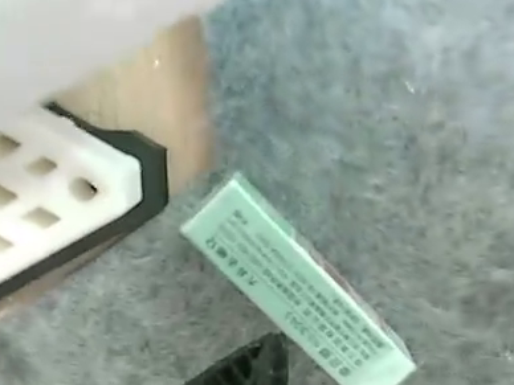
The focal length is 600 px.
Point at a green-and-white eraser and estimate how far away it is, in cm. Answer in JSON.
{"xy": [237, 229], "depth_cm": 12.1}
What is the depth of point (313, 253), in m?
0.13
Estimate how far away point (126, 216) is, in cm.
13.2
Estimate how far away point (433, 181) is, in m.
0.14
